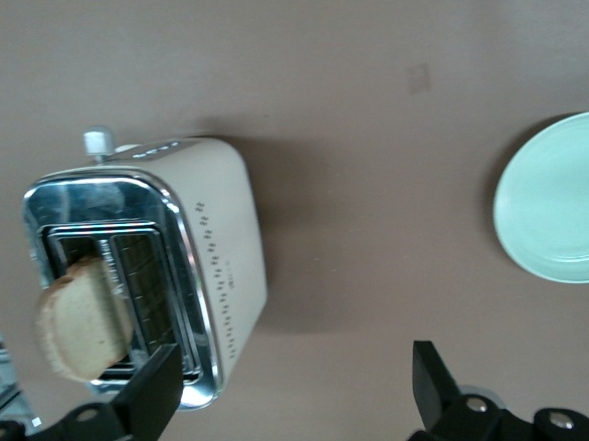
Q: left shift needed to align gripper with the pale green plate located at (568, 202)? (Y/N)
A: N.
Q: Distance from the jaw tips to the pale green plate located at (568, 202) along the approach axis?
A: 28.1 cm.
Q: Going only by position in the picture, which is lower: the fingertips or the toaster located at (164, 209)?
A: The fingertips.
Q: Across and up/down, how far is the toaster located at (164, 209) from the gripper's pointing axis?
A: Left 11.8 cm, up 4.5 cm.
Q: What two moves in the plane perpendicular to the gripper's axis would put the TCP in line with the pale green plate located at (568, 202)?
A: Right 28.7 cm, up 4.0 cm.
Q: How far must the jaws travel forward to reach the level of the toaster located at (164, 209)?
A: 15.0 cm.
